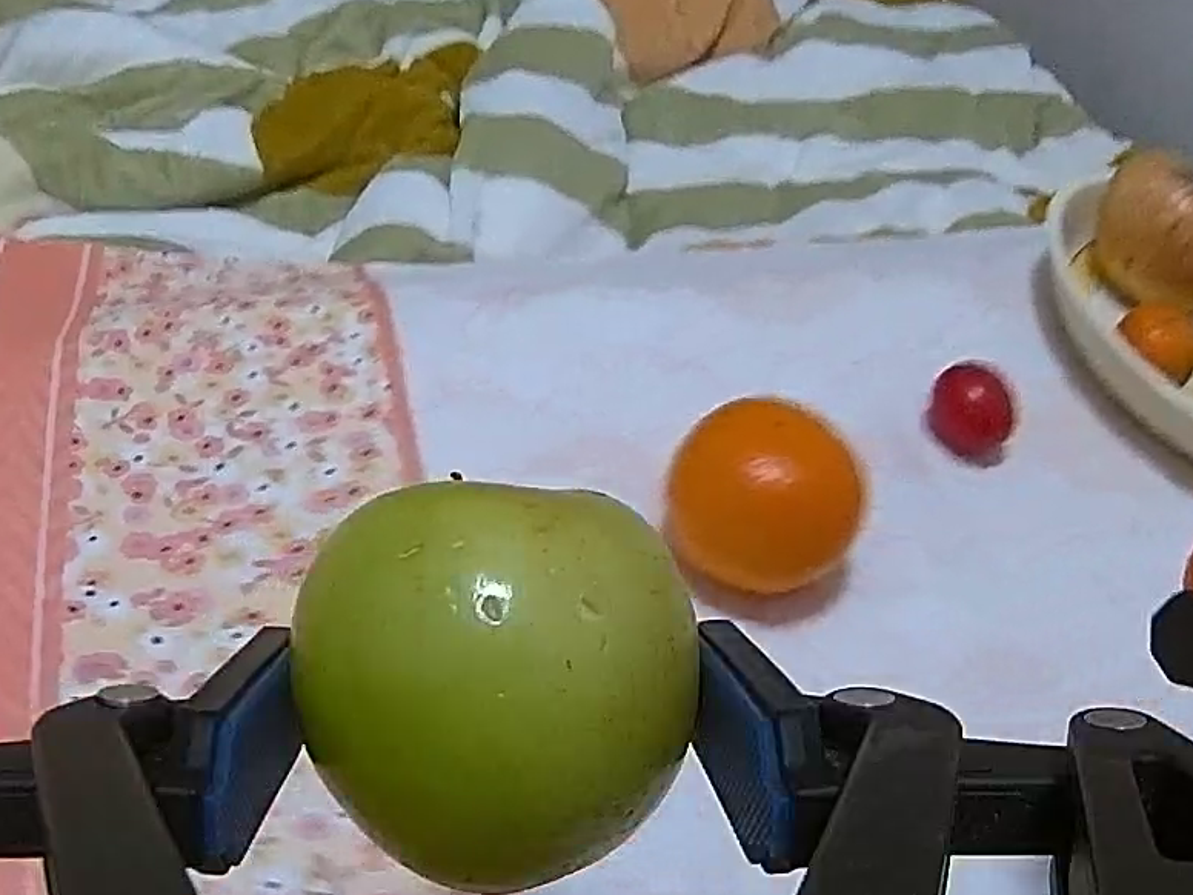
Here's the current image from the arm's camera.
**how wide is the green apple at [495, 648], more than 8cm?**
nope

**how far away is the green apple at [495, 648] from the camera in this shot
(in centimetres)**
12.0

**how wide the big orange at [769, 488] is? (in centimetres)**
5.6

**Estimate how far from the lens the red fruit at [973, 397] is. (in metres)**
0.373

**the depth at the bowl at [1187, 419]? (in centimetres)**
36.5

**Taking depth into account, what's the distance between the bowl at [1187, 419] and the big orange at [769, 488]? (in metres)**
0.186

